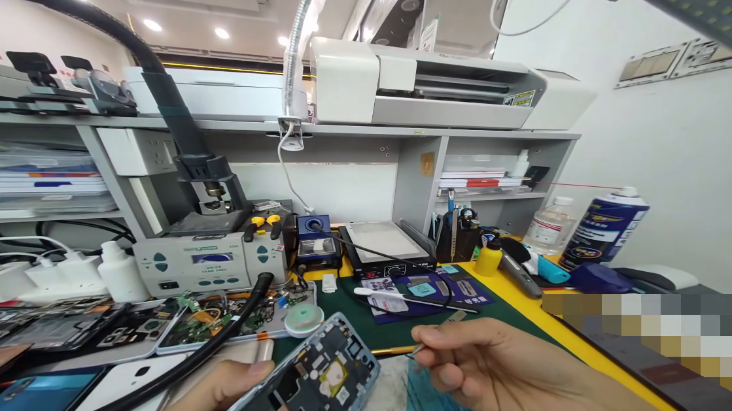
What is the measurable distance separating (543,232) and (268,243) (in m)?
0.58

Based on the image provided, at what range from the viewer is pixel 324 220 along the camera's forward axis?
0.45m

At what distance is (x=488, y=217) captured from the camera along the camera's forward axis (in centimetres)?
65.6

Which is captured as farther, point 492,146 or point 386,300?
point 492,146

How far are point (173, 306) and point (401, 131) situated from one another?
1.662ft

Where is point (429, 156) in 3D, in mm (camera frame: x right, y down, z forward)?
(127, -133, 430)

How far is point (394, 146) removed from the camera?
548 mm

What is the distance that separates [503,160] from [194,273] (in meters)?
0.63

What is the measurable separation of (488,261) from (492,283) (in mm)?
52

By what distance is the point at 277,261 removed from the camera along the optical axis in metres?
0.32

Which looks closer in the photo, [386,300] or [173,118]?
[173,118]

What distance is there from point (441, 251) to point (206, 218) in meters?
0.44

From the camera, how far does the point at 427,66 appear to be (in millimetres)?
444

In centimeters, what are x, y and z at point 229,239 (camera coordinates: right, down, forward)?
(-20.0, 6.6, 29.7)

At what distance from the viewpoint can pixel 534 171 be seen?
547 millimetres

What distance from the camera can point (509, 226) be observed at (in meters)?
0.64

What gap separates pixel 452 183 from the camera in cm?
44.0

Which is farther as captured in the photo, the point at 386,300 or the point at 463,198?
the point at 463,198

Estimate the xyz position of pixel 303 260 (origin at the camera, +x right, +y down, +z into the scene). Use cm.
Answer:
(-12.2, 13.8, 39.6)

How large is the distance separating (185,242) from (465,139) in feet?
2.21

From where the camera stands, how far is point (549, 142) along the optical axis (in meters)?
0.52

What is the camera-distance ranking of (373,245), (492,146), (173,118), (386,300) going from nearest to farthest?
(173,118) < (386,300) < (373,245) < (492,146)

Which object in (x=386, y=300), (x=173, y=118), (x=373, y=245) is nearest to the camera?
(x=173, y=118)
